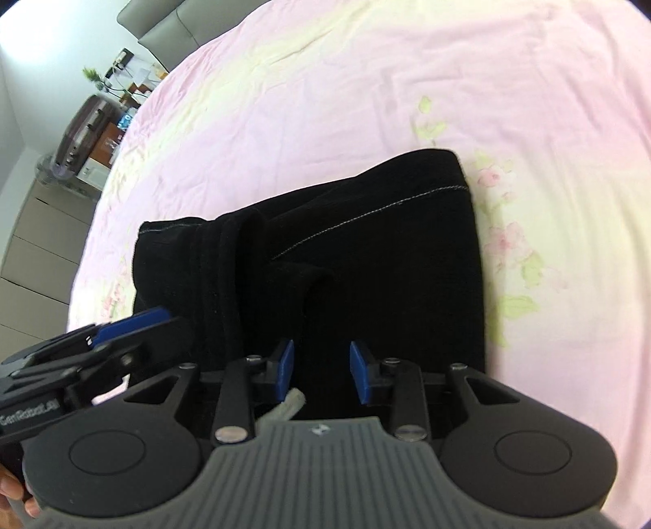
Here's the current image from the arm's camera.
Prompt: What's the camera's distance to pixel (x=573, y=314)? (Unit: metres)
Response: approx. 0.133 m

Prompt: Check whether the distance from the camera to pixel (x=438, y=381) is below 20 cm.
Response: yes

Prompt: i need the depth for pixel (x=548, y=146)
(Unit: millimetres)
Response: approx. 167 mm

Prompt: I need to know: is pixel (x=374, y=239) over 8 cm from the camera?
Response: yes

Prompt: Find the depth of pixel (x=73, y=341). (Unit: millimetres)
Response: approx. 140 mm

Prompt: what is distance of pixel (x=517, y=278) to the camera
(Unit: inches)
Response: approx. 6.4 in

